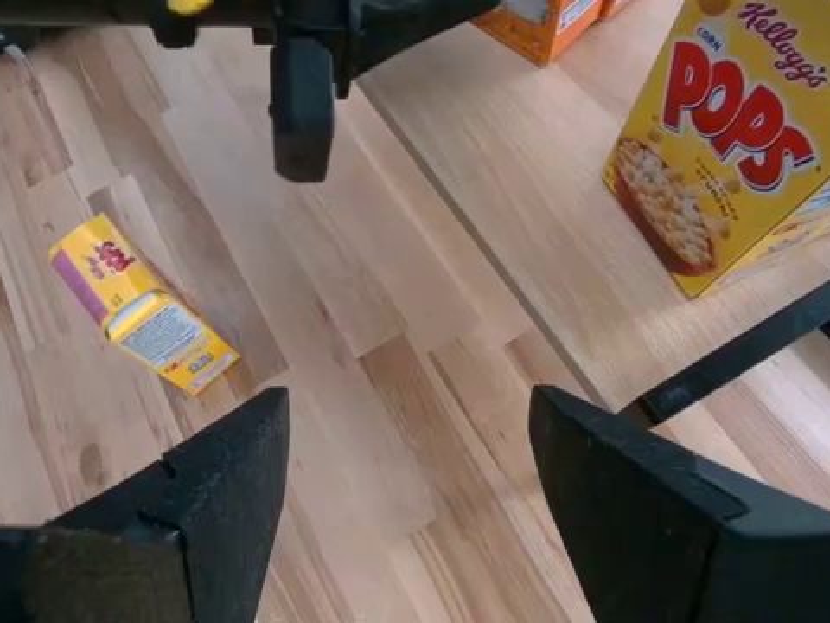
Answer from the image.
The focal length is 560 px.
What lateral and vertical jog brings the TCP onto the line toward the orange box at (538, 26)?
Answer: right by 7.4 cm / up by 9.0 cm
Estimate the left/right move needed to align the gripper with the yellow cereal box at (758, 158).
Answer: right by 11.4 cm
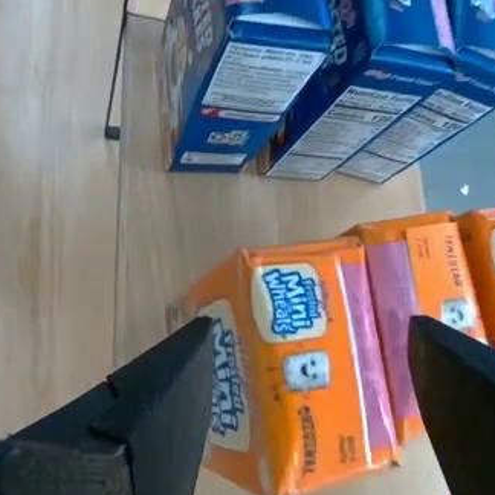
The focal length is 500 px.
What lateral and vertical jog brings the TCP onto the line toward the orange box at (300, 434)?
Answer: left by 0.2 cm / down by 3.8 cm
Estimate the left/right move needed to align the gripper with the blue box at (491, 38).
Answer: right by 8.3 cm
